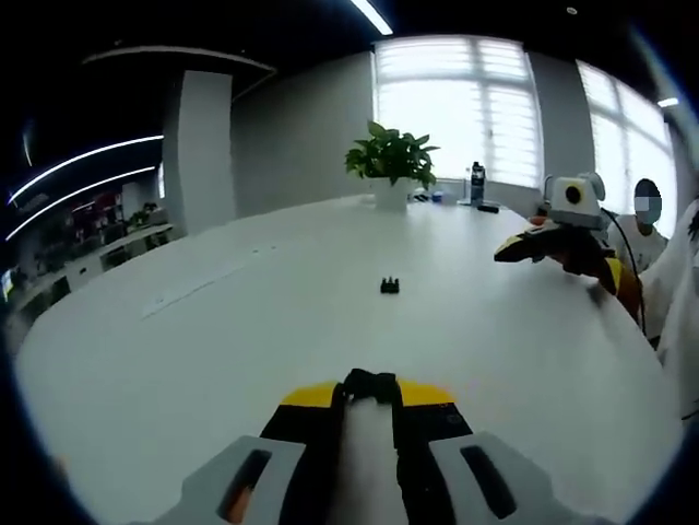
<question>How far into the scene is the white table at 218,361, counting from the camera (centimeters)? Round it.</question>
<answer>~14 cm.</answer>
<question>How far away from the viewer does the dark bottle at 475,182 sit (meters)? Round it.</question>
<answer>~1.04 m.</answer>
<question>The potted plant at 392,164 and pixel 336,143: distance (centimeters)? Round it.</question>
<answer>~171 cm.</answer>
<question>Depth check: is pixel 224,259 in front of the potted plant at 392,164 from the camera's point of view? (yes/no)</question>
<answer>Yes.</answer>
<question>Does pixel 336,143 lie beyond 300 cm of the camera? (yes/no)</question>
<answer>No.</answer>
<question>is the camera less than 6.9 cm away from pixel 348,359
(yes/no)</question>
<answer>No.</answer>
